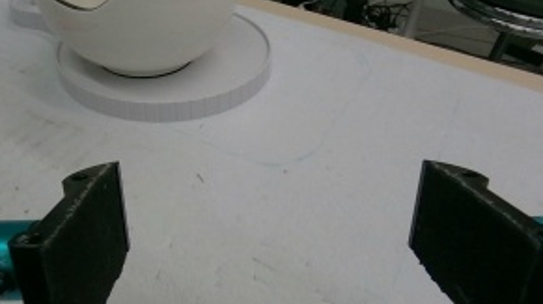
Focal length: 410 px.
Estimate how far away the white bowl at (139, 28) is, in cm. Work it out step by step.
True size ≈ 10.8 cm
Opposite edges: (51, 30), (221, 30)
Size in the image = 221 − 51 = 170 px
Distance from the camera = focal length × true size ÷ size in the image = 410 × 10.8 ÷ 170 = 26.0 cm
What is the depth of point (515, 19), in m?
0.78
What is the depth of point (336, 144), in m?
0.27
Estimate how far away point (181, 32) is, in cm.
24.8
